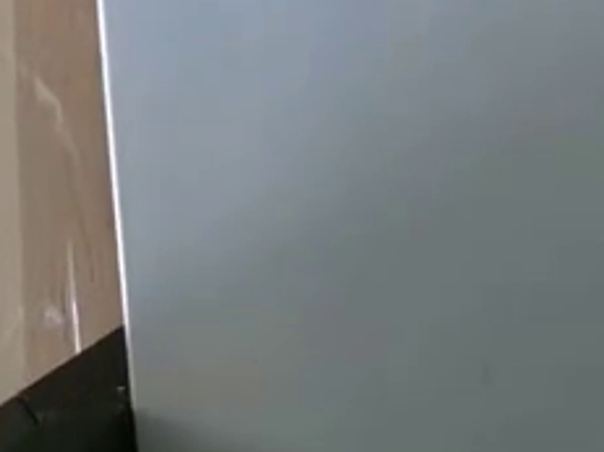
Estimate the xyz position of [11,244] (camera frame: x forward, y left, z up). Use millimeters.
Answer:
(136, 46, -3)

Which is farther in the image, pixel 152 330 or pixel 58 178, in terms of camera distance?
pixel 58 178

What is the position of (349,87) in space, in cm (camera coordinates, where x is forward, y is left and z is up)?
(6.2, -0.3, 1.0)

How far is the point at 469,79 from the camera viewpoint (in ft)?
0.200

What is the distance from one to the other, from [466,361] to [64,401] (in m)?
0.034

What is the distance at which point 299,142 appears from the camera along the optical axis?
0.064 meters

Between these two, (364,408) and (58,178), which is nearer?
(364,408)

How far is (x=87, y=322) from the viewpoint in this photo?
0.140 metres

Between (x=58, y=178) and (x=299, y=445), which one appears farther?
(x=58, y=178)

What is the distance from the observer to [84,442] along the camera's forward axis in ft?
0.217

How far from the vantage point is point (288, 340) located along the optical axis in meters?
0.071

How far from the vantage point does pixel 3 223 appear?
0.135 m

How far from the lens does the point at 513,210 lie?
6.5 cm

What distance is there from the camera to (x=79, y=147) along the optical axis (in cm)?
12.8

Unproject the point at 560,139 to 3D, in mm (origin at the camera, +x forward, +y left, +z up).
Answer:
(62, -19, 6)

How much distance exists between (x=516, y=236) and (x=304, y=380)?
2.1cm

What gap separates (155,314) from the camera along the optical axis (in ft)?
0.233

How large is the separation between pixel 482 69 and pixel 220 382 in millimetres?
34

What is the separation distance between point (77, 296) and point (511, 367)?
0.087 m

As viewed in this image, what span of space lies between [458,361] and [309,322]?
0.50 inches
